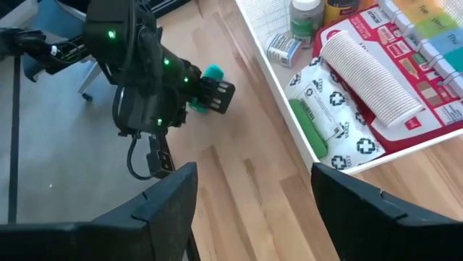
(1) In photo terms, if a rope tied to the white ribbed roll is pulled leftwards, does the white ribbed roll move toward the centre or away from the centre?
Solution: Toward the centre
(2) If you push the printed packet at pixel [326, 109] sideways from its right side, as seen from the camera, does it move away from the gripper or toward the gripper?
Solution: Toward the gripper
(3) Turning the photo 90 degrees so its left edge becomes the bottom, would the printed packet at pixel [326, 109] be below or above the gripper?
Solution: Above
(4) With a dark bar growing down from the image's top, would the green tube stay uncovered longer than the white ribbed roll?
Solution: Yes
